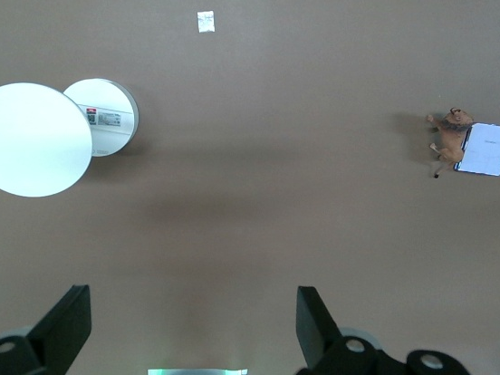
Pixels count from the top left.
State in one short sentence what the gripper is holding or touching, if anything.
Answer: The gripper isn't holding anything.
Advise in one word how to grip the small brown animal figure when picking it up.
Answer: Gently
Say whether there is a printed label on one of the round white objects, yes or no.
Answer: Yes, there is a label
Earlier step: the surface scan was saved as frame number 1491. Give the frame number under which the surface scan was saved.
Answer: Frame 1491
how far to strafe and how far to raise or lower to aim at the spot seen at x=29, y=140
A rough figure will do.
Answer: 7 in left / 3 in up
